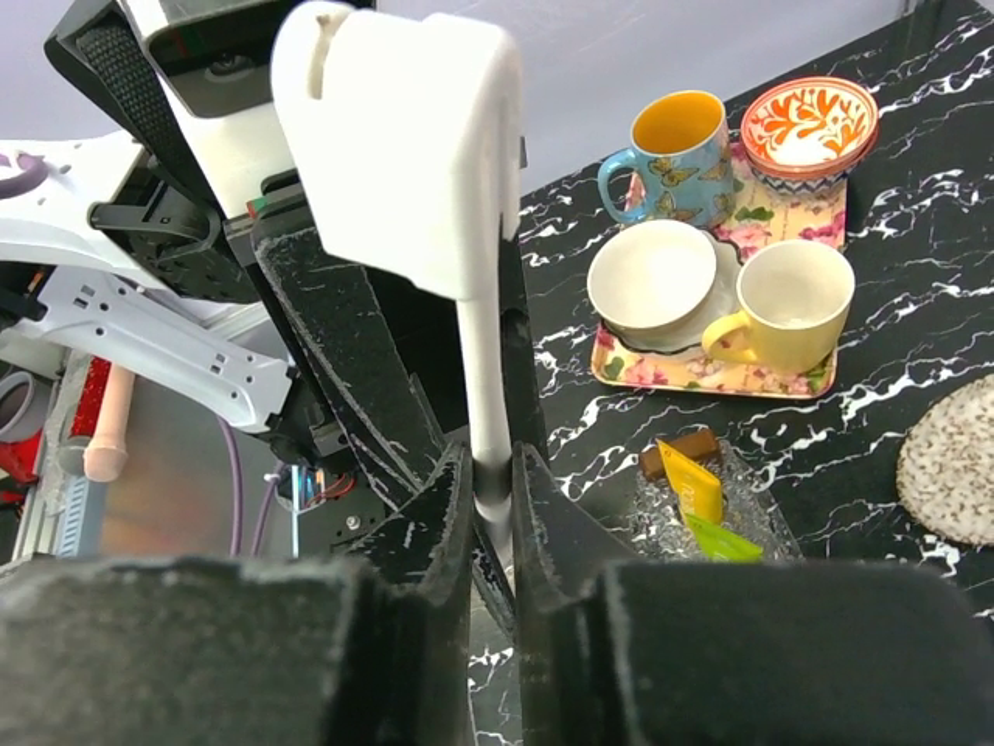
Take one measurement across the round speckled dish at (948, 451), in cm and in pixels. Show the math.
Physical span ≈ 10.7 cm
Edge pixels: (945, 398), (945, 536)
Span in the image = 536 - 398 = 138 px
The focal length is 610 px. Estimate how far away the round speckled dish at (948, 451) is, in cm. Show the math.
Depth = focal length * physical span / span in the image = 610 * 10.7 / 138 = 47.3 cm
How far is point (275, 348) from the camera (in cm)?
79.6
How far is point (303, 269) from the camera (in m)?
0.137
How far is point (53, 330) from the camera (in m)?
0.415
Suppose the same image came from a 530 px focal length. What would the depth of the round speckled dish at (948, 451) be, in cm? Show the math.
Depth = focal length * physical span / span in the image = 530 * 10.7 / 138 = 41.1 cm
